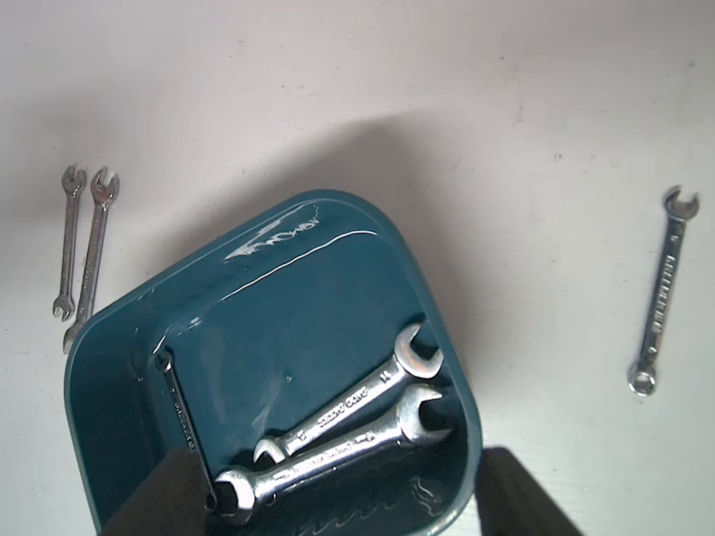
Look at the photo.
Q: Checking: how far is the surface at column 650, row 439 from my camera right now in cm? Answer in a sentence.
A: Seen from the camera, the surface at column 650, row 439 lies at a depth of 24.9 cm.
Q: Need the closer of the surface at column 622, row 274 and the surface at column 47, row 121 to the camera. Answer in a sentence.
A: In the depth comparison of the surface at column 622, row 274 and the surface at column 47, row 121, the closer one is the surface at column 622, row 274.
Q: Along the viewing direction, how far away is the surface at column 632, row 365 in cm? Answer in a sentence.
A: The z-distance from the camera to the surface at column 632, row 365 is 24.8 cm.
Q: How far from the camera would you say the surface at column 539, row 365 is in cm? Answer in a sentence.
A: Measured from the camera, the surface at column 539, row 365 is 26.3 cm away.
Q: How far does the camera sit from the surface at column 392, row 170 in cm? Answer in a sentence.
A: The camera sees the surface at column 392, row 170 at a depth of 28.3 cm.
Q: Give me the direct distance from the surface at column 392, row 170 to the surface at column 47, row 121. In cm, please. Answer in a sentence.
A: The surface at column 47, row 121 lies at a distance from the surface at column 392, row 170 of about 32.4 cm.
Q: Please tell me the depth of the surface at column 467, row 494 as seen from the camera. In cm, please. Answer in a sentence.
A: The distance between the lens and the surface at column 467, row 494 is 21.1 cm.
